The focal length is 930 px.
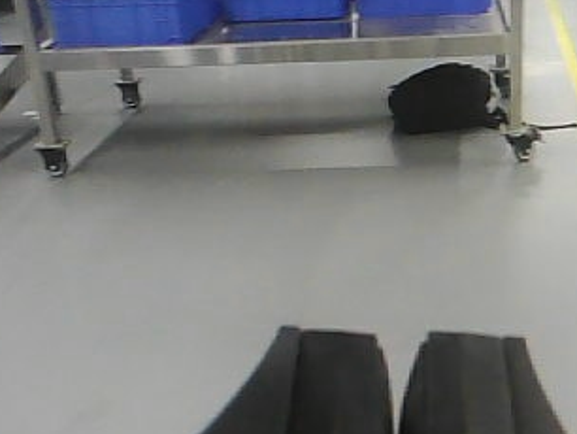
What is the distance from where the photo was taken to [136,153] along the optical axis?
9.689 ft

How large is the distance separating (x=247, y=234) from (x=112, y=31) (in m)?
0.710

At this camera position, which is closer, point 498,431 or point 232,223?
point 498,431

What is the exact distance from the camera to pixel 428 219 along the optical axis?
7.643ft

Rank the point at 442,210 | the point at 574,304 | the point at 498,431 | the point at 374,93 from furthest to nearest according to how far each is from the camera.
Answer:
the point at 374,93, the point at 442,210, the point at 574,304, the point at 498,431

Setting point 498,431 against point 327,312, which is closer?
point 498,431

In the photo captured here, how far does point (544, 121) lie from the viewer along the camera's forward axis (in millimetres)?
2873

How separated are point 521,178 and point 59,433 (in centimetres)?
138.2

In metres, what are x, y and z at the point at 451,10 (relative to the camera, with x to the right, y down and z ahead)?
(0.493, -0.625, 2.768)

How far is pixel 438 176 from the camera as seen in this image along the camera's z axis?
2.564 meters

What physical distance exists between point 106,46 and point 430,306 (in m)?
1.225

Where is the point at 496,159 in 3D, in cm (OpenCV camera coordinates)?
(59.5, -16.4, 261.5)

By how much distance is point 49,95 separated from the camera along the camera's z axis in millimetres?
2734

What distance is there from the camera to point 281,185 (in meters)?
2.612

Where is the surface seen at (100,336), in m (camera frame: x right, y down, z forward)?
(-0.388, 0.250, 2.004)

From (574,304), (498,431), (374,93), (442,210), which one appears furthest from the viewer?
(374,93)

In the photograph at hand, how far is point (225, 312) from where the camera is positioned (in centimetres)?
203.8

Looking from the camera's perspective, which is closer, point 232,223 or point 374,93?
point 232,223

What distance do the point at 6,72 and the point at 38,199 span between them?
62.2 cm

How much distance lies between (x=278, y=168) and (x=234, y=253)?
0.509 meters

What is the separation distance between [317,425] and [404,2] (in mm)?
2786

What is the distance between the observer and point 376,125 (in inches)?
116.51

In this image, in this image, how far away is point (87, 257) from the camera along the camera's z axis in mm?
2346
